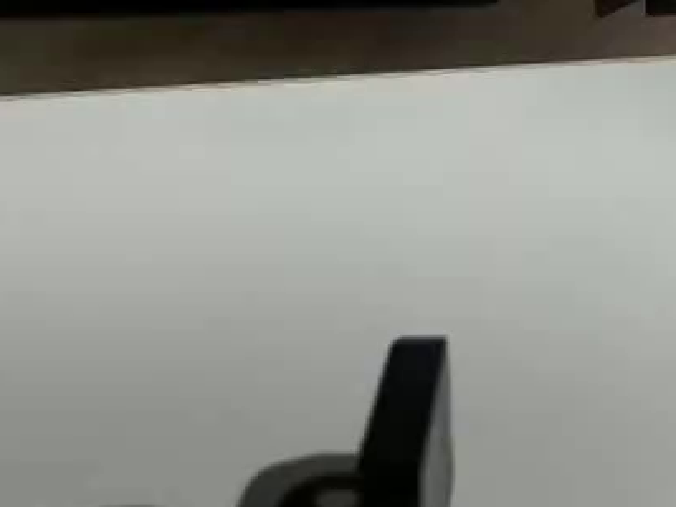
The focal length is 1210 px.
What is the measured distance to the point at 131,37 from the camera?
1.39m

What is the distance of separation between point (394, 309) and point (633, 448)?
0.523 ft

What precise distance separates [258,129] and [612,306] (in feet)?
0.71

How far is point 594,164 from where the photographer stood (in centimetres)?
66.1

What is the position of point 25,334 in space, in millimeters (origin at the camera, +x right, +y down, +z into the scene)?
(-153, 41, 647)

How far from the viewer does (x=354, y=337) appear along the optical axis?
65.9 cm

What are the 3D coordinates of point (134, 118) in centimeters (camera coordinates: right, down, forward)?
(-10.0, -6.9, 64.4)

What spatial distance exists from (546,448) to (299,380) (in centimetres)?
14.2

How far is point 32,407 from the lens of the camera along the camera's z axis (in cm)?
65.0

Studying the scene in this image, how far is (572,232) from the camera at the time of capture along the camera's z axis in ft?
2.17

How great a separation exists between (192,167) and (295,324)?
9.7cm

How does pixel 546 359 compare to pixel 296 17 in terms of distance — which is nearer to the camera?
pixel 546 359

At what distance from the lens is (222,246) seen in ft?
2.13

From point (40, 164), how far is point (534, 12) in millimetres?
891

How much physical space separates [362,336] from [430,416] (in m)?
0.52

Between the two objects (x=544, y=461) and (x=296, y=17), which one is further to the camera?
(x=296, y=17)

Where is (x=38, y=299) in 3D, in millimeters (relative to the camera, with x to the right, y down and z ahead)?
(-146, 23, 646)

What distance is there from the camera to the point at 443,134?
25.74 inches

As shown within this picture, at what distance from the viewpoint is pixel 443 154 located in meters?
0.66

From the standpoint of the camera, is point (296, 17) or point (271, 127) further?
point (296, 17)

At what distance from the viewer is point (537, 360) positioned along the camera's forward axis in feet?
2.19
